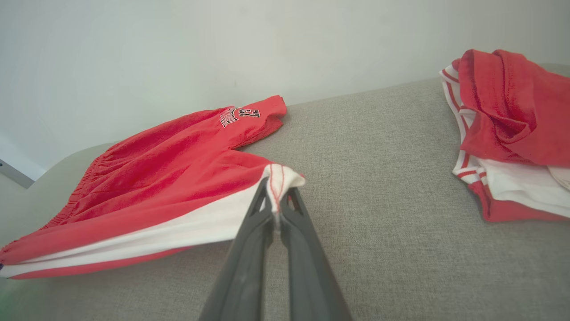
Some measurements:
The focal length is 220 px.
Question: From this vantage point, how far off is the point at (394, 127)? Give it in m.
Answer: around 0.195 metres

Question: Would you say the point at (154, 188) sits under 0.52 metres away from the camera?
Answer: yes

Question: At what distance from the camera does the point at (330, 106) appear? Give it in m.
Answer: around 0.238 metres

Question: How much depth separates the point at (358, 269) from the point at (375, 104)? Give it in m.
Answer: around 0.087 metres

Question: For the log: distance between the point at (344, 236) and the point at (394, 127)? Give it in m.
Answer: around 0.111 metres

